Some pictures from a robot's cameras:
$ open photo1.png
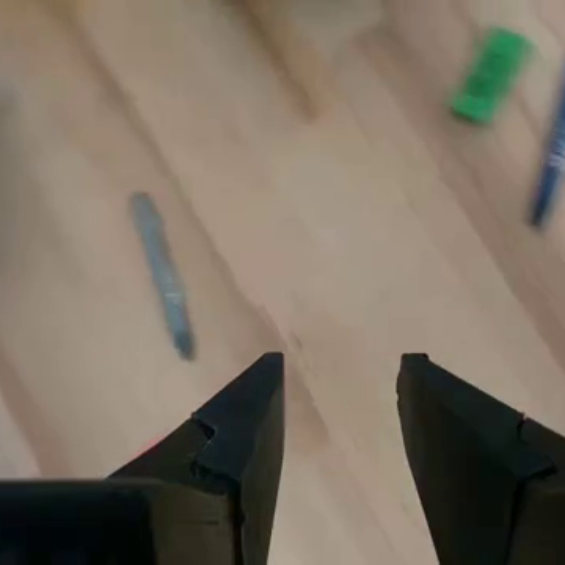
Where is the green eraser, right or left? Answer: Right.
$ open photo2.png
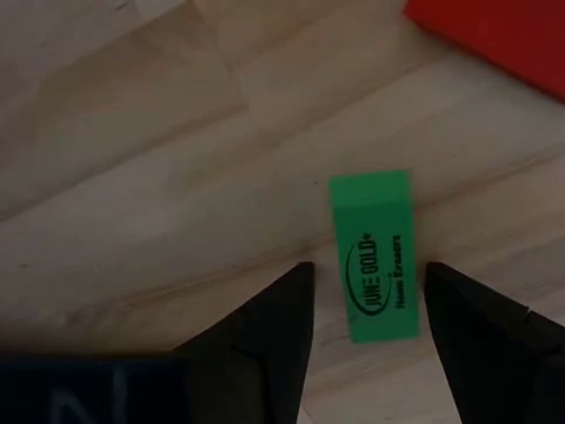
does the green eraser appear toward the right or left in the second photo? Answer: Right.
